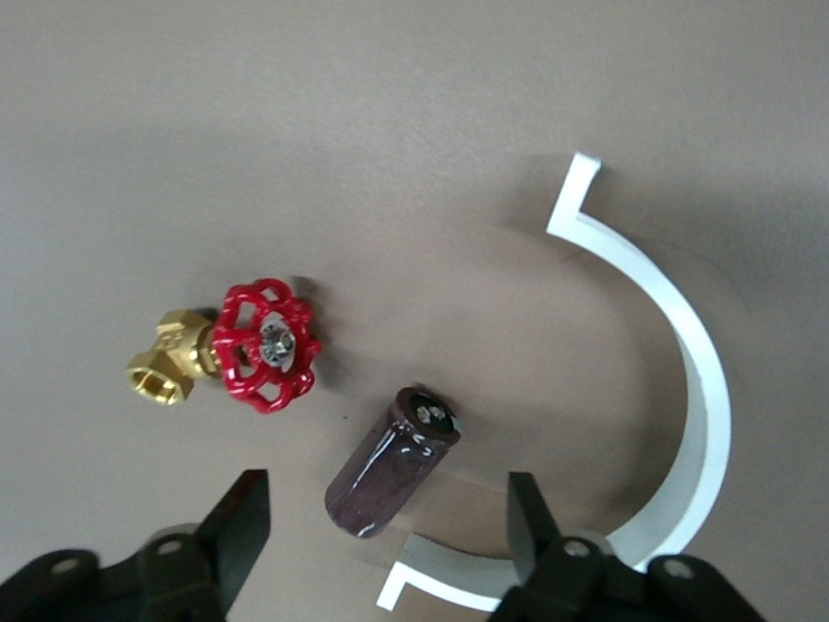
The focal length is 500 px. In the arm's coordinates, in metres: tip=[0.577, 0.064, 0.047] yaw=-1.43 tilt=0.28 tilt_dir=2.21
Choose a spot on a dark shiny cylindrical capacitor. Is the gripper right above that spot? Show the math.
Dark shiny cylindrical capacitor: pixel (393, 460)
Where the gripper would land: (408, 465)
Offset right in the picture ≈ -0.006 m
Offset up in the picture ≈ 0.002 m
Picture right, in the arm's axes = (cos(yaw), sin(yaw)) = (cos(-1.43), sin(-1.43)) = (0.140, -0.990)
Picture up, in the arm's axes = (-sin(yaw), cos(yaw)) = (0.990, 0.140)
Move = offset right * picture right + offset up * picture up = -0.006 * (0.140, -0.990) + 0.002 * (0.990, 0.140) = (0.001, 0.006) m
New position = tip + move = (0.577, 0.064) + (0.001, 0.006) = (0.578, 0.070) m
Distance to move = sqrt(0.001^2 + 0.006^2) = 0.006 m
Lined up (within 0.02 m)? 0.006 < 0.02, so yes
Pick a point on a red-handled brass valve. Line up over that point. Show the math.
Red-handled brass valve: pixel (233, 350)
Where the gripper would land: (408, 465)
Offset right in the picture ≈ -0.056 m
Offset up in the picture ≈ 0.048 m
Picture right, in the arm's axes = (cos(yaw), sin(yaw)) = (cos(-1.43), sin(-1.43)) = (0.140, -0.990)
Picture up, in the arm's axes = (-sin(yaw), cos(yaw)) = (0.990, 0.140)
Move = offset right * picture right + offset up * picture up = -0.056 * (0.140, -0.990) + 0.048 * (0.990, 0.140) = (0.040, 0.062) m
New position = tip + move = (0.577, 0.064) + (0.040, 0.062) = (0.617, 0.126) m
Distance to move = sqrt(0.040^2 + 0.062^2) = 0.074 m
Lined up already (within 0.02 m)? 0.074 >= 0.02, so no
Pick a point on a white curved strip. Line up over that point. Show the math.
White curved strip: pixel (693, 389)
Where the gripper would land: (408, 465)
Offset right in the picture ≈ 0.099 m
Offset up in the picture ≈ 0.031 m
Picture right, in the arm's axes = (cos(yaw), sin(yaw)) = (cos(-1.43), sin(-1.43)) = (0.140, -0.990)
Picture up, in the arm's axes = (-sin(yaw), cos(yaw)) = (0.990, 0.140)
Move = offset right * picture right + offset up * picture up = 0.099 * (0.140, -0.990) + 0.031 * (0.990, 0.140) = (0.045, -0.094) m
New position = tip + move = (0.577, 0.064) + (0.045, -0.094) = (0.622, -0.030) m
Distance to move = sqrt(0.045^2 + (-0.094)^2) = 0.104 m
Lined up already (within 0.02 m)? 0.104 >= 0.02, so no
